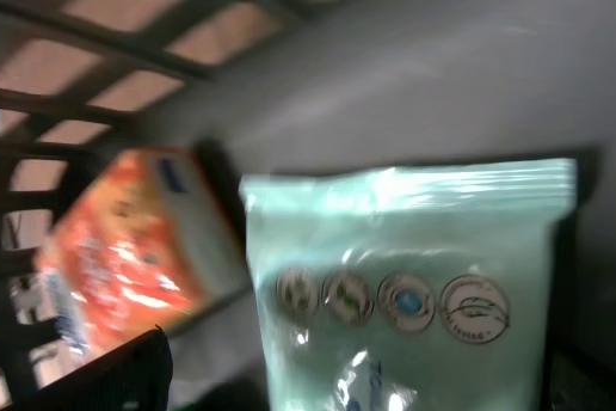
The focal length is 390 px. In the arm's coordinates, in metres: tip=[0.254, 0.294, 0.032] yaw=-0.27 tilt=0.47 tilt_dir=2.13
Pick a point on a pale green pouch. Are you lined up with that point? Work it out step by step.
Pale green pouch: at (406, 287)
Where the gripper would land: (353, 342)
Offset right in the image ≈ 0.013 m
Offset up in the image ≈ 0.016 m
Image right, in the arm's axes = (cos(yaw), sin(yaw)) = (cos(-0.27), sin(-0.27)) = (0.964, -0.267)
Image up, in the arm's axes = (-sin(yaw), cos(yaw)) = (0.267, 0.964)
Move = offset right * image right + offset up * image up = 0.013 * (0.964, -0.267) + 0.016 * (0.267, 0.964) = (0.017, 0.012) m
New position = tip + move = (0.254, 0.294) + (0.017, 0.012) = (0.271, 0.306) m
Distance to move = sqrt(0.017^2 + 0.012^2) = 0.021 m
Lined up (within 0.02 m)? 0.021 >= 0.02, so no
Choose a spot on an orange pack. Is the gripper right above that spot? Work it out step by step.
Orange pack: at (131, 250)
Where the gripper would land: (353, 342)
Offset right in the image ≈ -0.079 m
Offset up in the image ≈ 0.016 m
Image right, in the arm's axes = (cos(yaw), sin(yaw)) = (cos(-0.27), sin(-0.27)) = (0.964, -0.267)
Image up, in the arm's axes = (-sin(yaw), cos(yaw)) = (0.267, 0.964)
Move = offset right * image right + offset up * image up = -0.079 * (0.964, -0.267) + 0.016 * (0.267, 0.964) = (-0.072, 0.037) m
New position = tip + move = (0.254, 0.294) + (-0.072, 0.037) = (0.182, 0.331) m
Distance to move = sqrt((-0.072)^2 + 0.037^2) = 0.081 m
Lined up (within 0.02 m)? 0.081 >= 0.02, so no
